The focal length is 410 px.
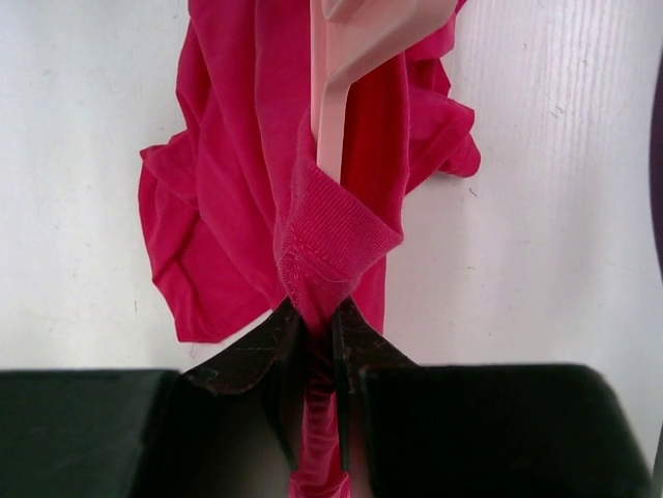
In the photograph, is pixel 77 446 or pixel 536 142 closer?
pixel 77 446

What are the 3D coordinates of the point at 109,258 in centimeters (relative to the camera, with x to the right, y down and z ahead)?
(-19.7, 0.3, 35.3)

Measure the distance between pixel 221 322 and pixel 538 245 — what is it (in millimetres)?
251

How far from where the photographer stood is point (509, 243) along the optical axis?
0.942 feet

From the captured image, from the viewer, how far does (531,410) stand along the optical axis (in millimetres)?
31

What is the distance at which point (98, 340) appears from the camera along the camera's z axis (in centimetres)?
37.3

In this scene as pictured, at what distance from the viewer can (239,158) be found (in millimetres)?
259

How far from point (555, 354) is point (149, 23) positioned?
15.41 inches

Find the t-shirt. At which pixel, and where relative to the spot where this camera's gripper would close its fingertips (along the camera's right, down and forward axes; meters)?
[321, 249], offset (0.002, -0.018, -0.038)

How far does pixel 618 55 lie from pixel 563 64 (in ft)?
0.105

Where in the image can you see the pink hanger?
(347, 62)

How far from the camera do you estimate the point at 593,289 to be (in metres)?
0.283

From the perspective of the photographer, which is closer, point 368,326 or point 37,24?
point 368,326

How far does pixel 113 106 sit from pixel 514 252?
32.9 centimetres

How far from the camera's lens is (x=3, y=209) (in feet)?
1.192

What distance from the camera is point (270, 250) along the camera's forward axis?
0.284 m

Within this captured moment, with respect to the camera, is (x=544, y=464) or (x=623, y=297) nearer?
(x=544, y=464)

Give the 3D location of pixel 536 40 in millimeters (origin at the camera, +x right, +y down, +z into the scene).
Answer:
(130, -138, 258)

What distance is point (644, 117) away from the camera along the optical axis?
255 millimetres
